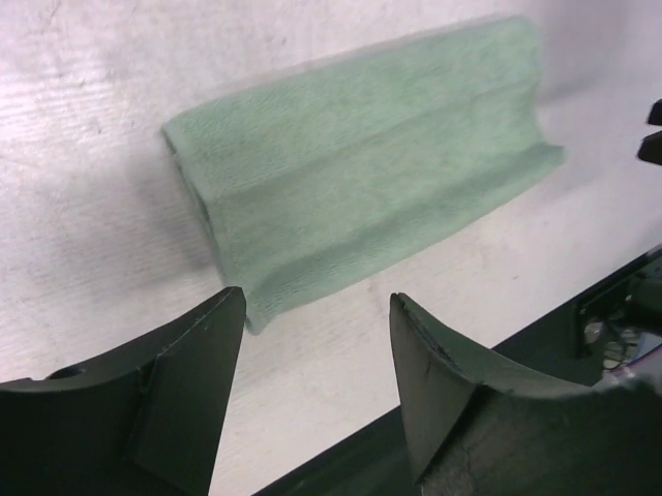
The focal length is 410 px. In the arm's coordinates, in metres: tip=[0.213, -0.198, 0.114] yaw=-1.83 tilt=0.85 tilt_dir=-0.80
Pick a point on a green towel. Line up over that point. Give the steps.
Green towel: pixel (325, 173)
Going straight down, the gripper lands at: (236, 255)
Offset right in the picture ≈ 0.056 m
Offset up in the picture ≈ 0.046 m
Picture right, in the arm's axes = (cos(yaw), sin(yaw)) = (cos(-1.83), sin(-1.83)) = (-0.256, -0.967)
Picture up, in the arm's axes = (-sin(yaw), cos(yaw)) = (0.967, -0.256)
Move = offset right × picture right + offset up × picture up = 0.056 × (-0.256, -0.967) + 0.046 × (0.967, -0.256) = (0.030, -0.066) m
Target = tip + move = (0.213, -0.198) + (0.030, -0.066) = (0.243, -0.264) m
Length of the move = √(0.030² + (-0.066)²) = 0.072 m
Lined up to begin with (within 0.02 m)? 0.072 ≥ 0.02, so no
